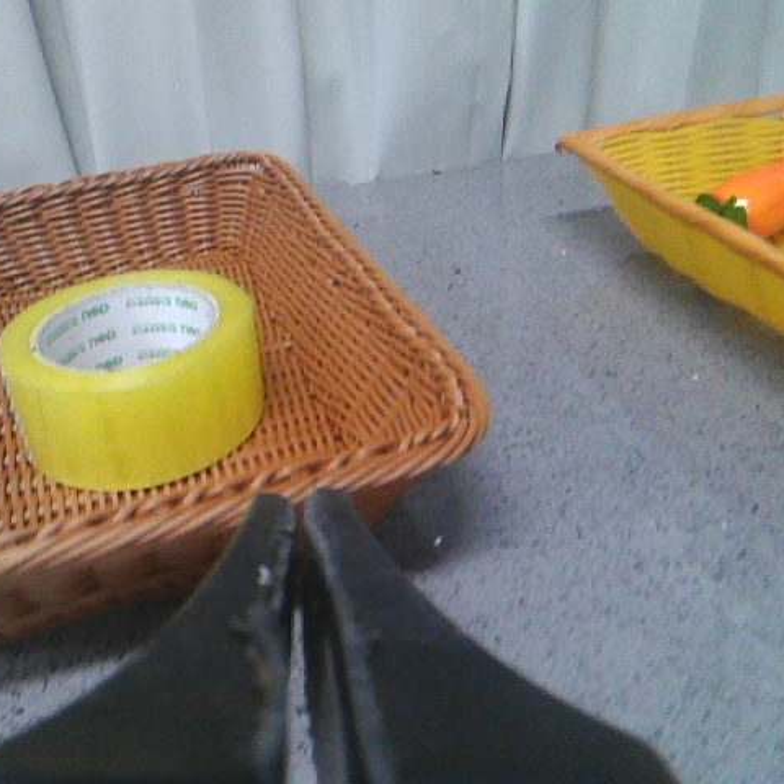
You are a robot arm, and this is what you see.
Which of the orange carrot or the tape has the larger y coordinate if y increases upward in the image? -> the orange carrot
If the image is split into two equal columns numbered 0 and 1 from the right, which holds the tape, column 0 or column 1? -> column 1
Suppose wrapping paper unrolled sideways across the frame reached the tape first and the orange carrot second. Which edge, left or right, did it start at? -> left
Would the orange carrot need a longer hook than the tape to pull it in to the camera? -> yes
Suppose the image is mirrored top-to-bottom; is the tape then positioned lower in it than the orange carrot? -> no
